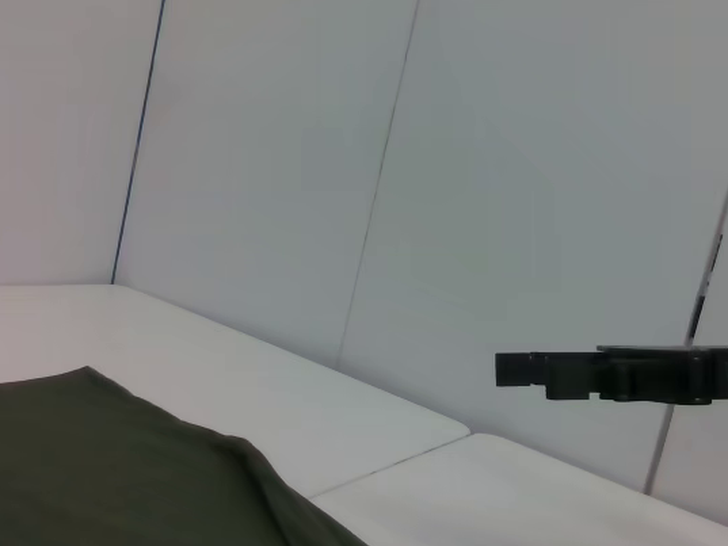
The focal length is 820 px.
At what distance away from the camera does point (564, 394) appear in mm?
497

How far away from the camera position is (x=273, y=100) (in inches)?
41.39

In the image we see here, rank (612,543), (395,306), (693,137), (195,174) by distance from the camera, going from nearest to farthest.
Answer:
1. (612,543)
2. (693,137)
3. (395,306)
4. (195,174)

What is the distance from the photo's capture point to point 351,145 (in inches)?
39.20

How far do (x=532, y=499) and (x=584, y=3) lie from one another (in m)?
0.502

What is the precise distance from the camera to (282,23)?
1.043 m

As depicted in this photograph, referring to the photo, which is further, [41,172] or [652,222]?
[41,172]

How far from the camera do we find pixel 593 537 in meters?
0.680

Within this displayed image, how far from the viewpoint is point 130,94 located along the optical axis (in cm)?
112.4

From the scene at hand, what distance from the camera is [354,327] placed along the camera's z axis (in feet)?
3.265

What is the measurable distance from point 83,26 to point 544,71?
0.568m

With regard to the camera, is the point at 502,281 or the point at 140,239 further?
the point at 140,239

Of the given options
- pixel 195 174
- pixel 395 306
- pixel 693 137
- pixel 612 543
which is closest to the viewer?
pixel 612 543

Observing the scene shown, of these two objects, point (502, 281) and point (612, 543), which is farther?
point (502, 281)

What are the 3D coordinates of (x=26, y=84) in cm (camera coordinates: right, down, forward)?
(-39.8, -22.3, 98.8)

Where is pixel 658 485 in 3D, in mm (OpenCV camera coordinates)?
(289, 210, 818)

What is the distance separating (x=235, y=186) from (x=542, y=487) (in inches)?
21.84

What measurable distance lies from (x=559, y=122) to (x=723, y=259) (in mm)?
215

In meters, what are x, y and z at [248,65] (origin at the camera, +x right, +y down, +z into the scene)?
(-0.149, -0.268, 1.068)

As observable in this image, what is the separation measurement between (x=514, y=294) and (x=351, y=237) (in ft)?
0.710

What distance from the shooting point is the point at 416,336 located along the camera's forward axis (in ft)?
3.127

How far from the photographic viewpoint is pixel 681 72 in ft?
2.651

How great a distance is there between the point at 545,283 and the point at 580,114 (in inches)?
7.13
